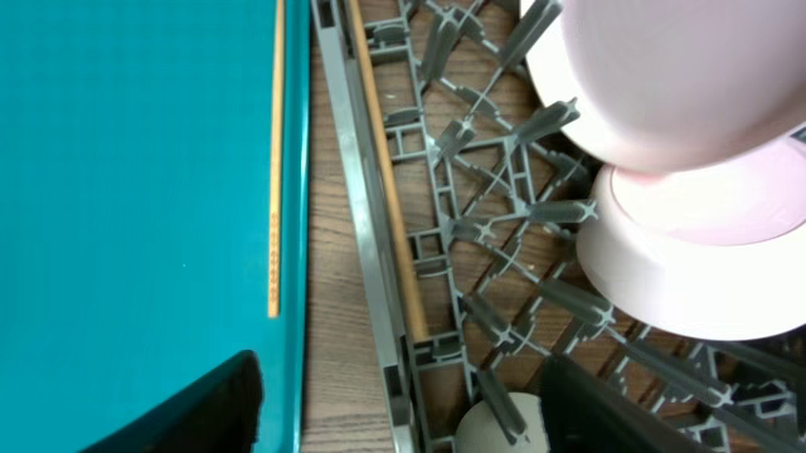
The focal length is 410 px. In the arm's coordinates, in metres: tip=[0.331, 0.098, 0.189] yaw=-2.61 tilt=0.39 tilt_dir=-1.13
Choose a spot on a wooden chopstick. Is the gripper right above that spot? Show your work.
Wooden chopstick: at (412, 302)
Going straight down, the gripper lands at: (390, 264)
Error right in the picture ≈ 0.013 m
Error up in the picture ≈ -0.021 m
Picture right, in the arm's axes = (cos(yaw), sin(yaw)) = (cos(-2.61), sin(-2.61)) = (-0.862, -0.507)
Picture up, in the arm's axes = (-sin(yaw), cos(yaw)) = (0.507, -0.862)
Move = error right × picture right + error up × picture up = 0.013 × (-0.862, -0.507) + (-0.021) × (0.507, -0.862) = (-0.022, 0.012) m
New position = tip + move = (0.331, 0.098) + (-0.022, 0.012) = (0.309, 0.110) m
Distance to move = √((-0.022)² + 0.012²) = 0.025 m
Lined up (within 0.02 m)? 0.025 ≥ 0.02, so no
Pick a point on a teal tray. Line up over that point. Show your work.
Teal tray: at (135, 77)
Going straight down, the gripper lands at: (390, 264)
Error right in the picture ≈ -0.180 m
Error up in the picture ≈ 0.130 m
Picture right, in the arm's axes = (cos(yaw), sin(yaw)) = (cos(-2.61), sin(-2.61)) = (-0.862, -0.507)
Picture up, in the arm's axes = (-sin(yaw), cos(yaw)) = (0.507, -0.862)
Move = error right × picture right + error up × picture up = -0.180 × (-0.862, -0.507) + 0.130 × (0.507, -0.862) = (0.221, -0.021) m
New position = tip + move = (0.331, 0.098) + (0.221, -0.021) = (0.552, 0.077) m
Distance to move = √(0.221² + (-0.021)²) = 0.222 m
Lined up before the move (within 0.02 m)? 0.222 ≥ 0.02, so no
